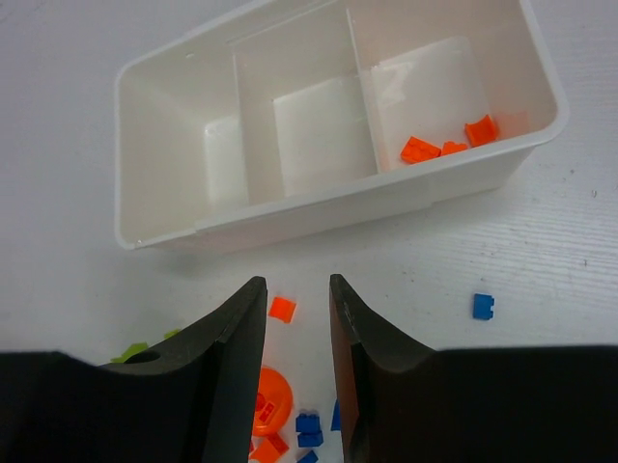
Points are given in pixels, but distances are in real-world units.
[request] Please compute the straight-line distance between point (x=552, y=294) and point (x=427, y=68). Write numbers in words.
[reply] Seven inches
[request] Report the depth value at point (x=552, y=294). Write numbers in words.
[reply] Nine inches
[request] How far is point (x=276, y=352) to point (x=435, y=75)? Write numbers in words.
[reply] Ten inches
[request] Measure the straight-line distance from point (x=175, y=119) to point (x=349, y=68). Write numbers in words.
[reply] Six inches
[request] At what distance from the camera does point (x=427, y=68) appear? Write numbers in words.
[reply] Eleven inches
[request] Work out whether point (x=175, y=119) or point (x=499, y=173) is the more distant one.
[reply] Point (x=175, y=119)
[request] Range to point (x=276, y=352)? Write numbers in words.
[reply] Twelve inches
